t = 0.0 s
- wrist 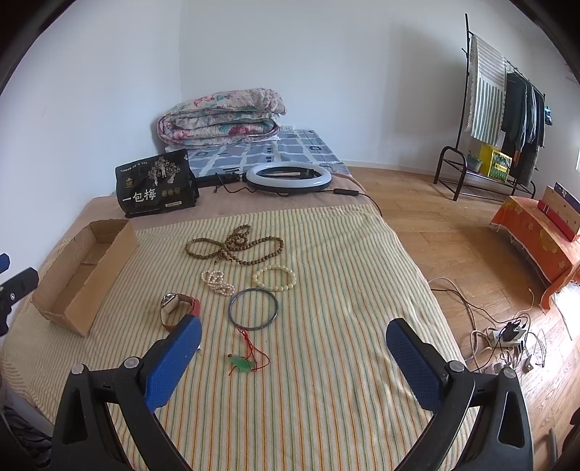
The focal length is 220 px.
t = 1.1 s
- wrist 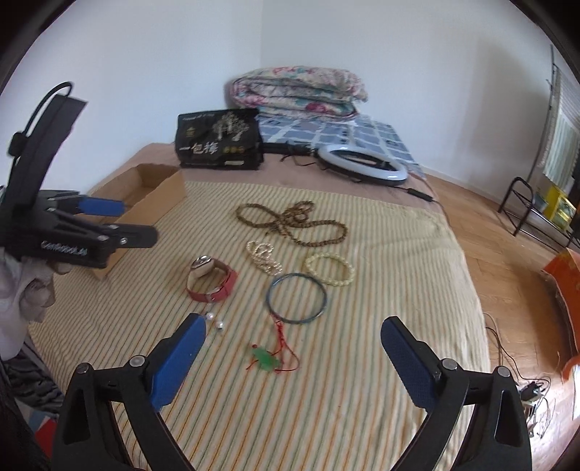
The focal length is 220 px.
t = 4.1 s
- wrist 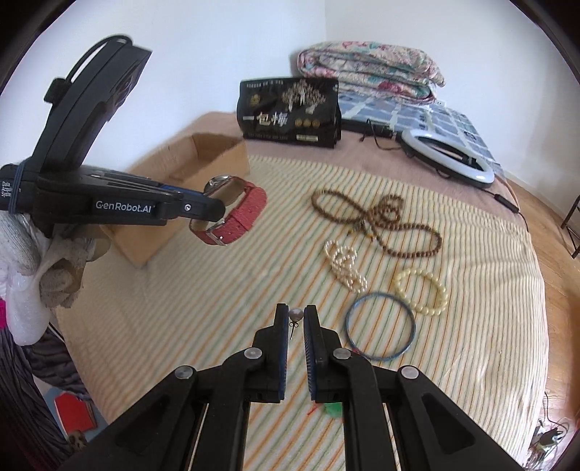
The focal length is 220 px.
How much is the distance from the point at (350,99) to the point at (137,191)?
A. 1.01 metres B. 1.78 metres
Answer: A.
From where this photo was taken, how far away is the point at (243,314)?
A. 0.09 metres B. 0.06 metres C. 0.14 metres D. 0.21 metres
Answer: D.
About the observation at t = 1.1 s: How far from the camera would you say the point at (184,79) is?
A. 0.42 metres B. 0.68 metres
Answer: B.
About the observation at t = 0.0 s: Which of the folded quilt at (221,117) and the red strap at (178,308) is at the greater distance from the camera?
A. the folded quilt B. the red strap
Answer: A.
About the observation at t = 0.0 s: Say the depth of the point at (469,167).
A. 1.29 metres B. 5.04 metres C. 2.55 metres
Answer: A.
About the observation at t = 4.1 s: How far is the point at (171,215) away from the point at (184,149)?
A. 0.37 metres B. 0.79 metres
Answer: A.
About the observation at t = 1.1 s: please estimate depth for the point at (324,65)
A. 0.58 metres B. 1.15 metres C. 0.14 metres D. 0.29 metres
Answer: B.
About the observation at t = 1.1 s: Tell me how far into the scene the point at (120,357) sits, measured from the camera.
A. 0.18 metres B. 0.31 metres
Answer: A.
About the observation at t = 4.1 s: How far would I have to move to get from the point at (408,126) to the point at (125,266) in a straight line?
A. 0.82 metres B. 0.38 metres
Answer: A.
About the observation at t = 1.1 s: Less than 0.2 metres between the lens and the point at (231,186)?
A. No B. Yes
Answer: A.
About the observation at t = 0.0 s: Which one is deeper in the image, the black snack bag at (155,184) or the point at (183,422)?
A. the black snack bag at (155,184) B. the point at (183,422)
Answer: A.
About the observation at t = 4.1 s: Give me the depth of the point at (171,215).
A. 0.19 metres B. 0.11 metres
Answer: B.
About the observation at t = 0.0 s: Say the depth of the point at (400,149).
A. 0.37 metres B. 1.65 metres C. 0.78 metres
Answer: B.
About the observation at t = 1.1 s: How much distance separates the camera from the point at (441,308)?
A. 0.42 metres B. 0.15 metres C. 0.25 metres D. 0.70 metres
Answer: C.
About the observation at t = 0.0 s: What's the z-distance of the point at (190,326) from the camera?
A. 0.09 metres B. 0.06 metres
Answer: A.
